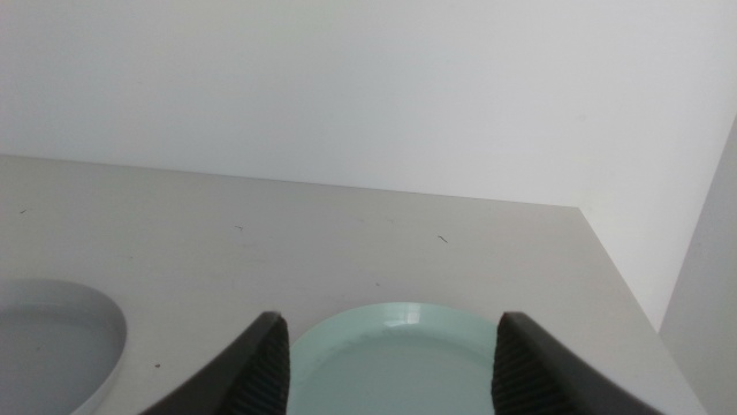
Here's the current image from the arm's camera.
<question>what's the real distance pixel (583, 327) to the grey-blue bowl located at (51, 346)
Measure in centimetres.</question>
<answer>40.8</answer>
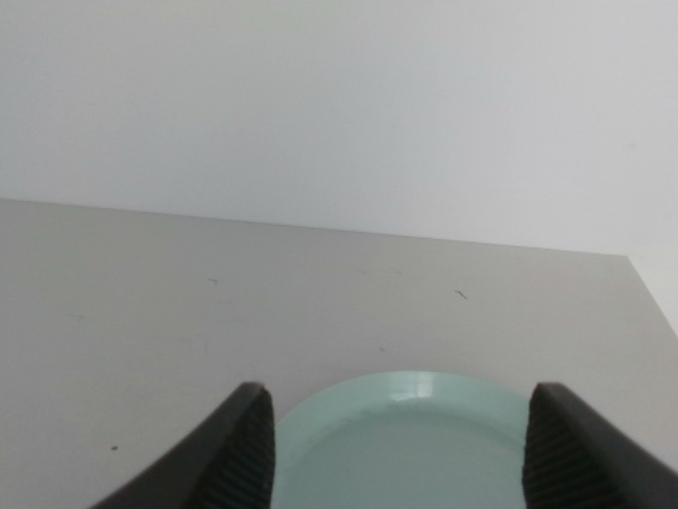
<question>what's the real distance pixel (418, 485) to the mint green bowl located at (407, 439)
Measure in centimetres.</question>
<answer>3.6</answer>
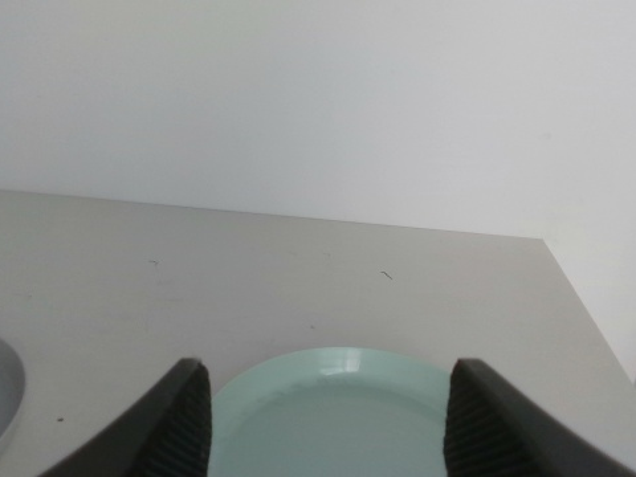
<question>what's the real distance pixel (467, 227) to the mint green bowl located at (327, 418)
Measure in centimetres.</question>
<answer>35.4</answer>
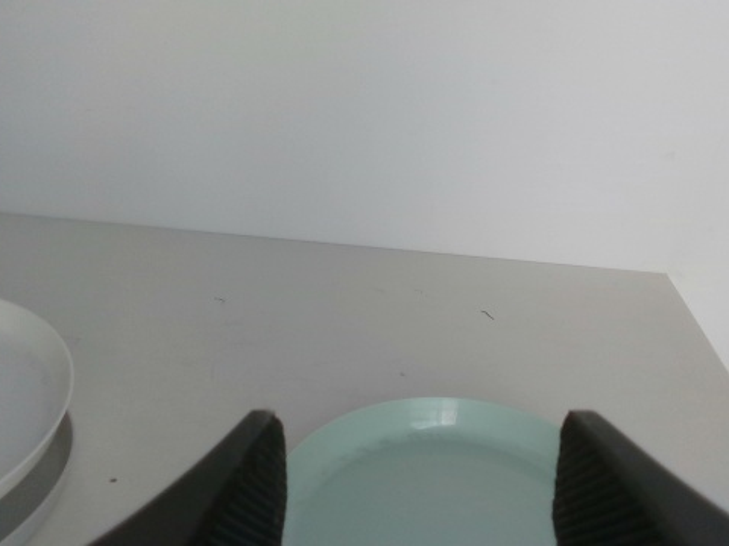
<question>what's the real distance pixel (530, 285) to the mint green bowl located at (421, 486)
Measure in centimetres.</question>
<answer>29.0</answer>
